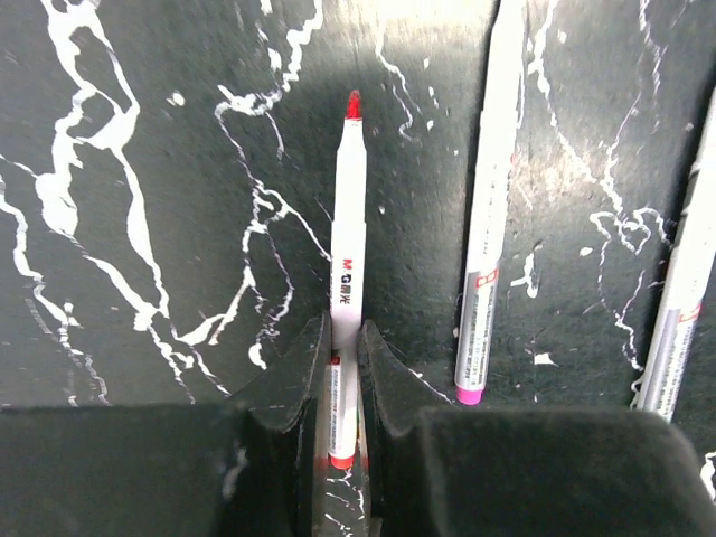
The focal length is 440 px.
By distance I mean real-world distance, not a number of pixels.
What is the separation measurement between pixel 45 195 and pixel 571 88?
6.63 inches

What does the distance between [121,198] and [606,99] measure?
152 millimetres

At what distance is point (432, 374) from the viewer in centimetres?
16.5

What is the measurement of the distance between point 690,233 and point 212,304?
0.157m

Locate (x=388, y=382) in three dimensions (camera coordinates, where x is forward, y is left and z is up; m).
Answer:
(0.090, -0.008, -0.023)

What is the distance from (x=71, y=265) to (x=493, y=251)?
0.146m

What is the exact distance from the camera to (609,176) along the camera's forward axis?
0.132 m

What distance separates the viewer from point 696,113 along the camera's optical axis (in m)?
0.123

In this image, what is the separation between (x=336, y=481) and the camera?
0.191 metres

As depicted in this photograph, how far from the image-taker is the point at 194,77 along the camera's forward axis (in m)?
0.128

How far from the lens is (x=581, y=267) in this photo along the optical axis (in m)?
0.144

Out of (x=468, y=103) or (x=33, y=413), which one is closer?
(x=33, y=413)

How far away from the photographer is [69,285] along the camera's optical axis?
159 millimetres

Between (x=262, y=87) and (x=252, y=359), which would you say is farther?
(x=252, y=359)

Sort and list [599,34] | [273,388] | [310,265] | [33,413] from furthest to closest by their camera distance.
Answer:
[310,265] > [599,34] > [273,388] > [33,413]

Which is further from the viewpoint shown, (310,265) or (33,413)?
(310,265)

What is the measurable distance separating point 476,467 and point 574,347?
0.468 ft

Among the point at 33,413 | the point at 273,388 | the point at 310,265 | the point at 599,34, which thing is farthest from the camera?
the point at 310,265

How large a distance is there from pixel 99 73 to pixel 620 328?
0.618 feet

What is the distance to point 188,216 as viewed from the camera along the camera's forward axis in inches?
5.73

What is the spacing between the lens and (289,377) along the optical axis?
92 mm

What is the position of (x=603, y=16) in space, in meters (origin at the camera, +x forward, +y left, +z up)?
(0.115, -0.067, 0.068)

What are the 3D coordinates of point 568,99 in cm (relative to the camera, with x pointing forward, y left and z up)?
(12.4, -6.2, 4.9)
